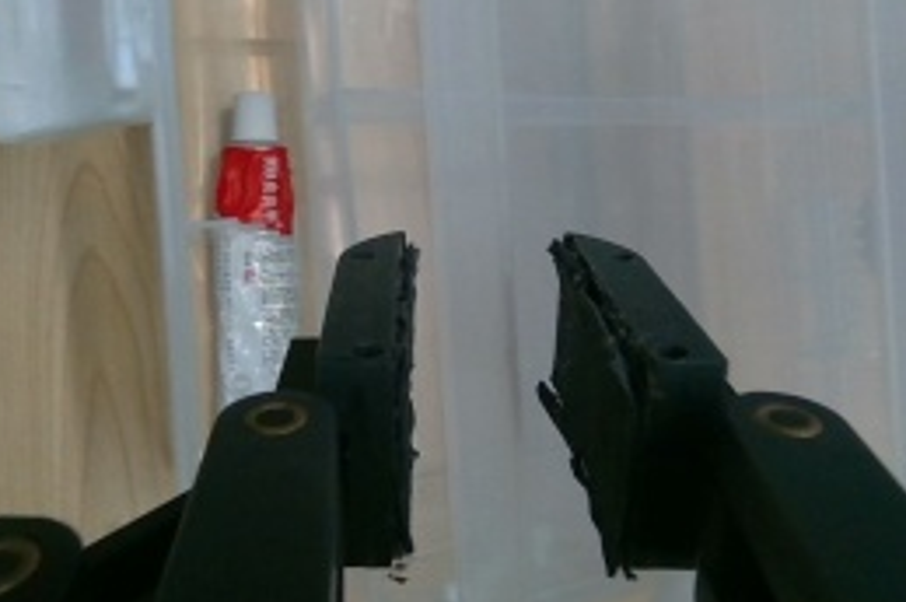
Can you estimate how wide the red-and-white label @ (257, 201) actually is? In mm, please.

23

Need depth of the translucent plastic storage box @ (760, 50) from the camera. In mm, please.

291

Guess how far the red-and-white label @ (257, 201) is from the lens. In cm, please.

24.6

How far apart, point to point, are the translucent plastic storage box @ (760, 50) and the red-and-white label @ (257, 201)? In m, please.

0.198

